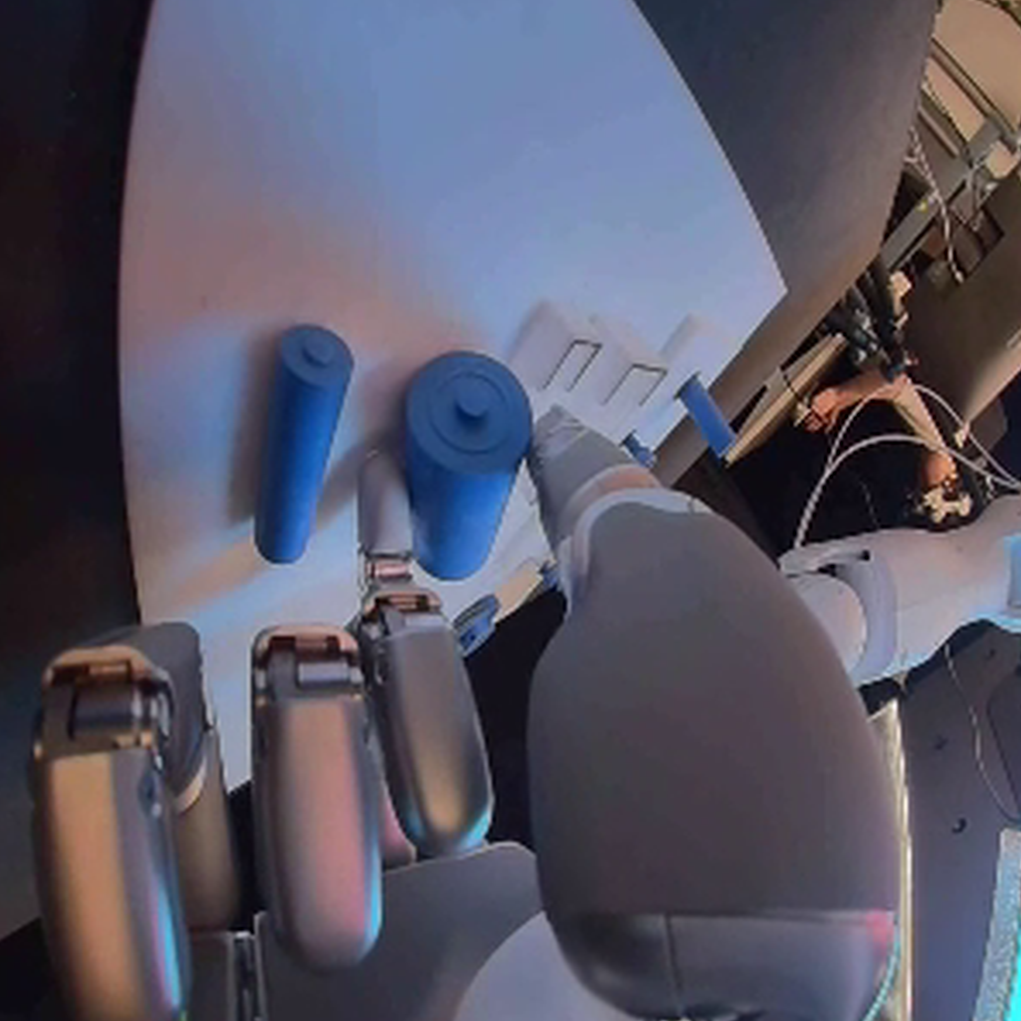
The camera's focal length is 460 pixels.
Tell me how long the slimmer blue cylinder at column 297, row 434 is, end to end. In inches, please.
I'd guess 1.9 in.
For the board at column 434, row 70 and the slimmer blue cylinder at column 297, row 434, whose distance to the camera is larger?
The slimmer blue cylinder.
how far away is the thick blue cylinder at column 462, row 458 from the camera in this shot
In inches, please.
The thick blue cylinder at column 462, row 458 sits about 4.7 in away.
